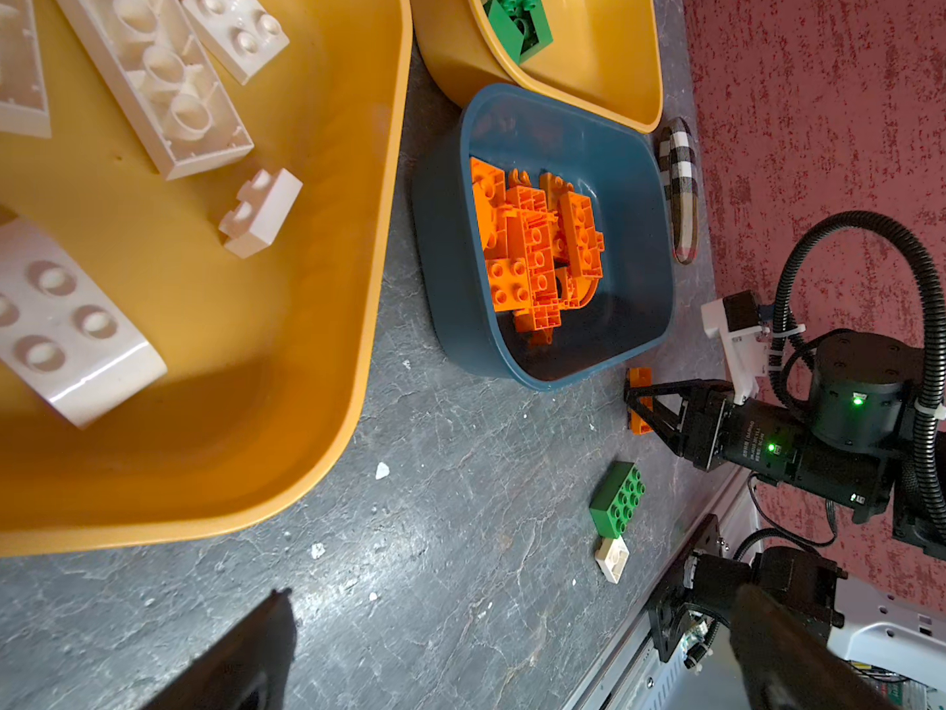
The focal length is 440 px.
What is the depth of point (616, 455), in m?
0.442
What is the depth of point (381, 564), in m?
0.249
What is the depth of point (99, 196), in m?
0.166
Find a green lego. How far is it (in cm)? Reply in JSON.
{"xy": [621, 490], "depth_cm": 40.9}
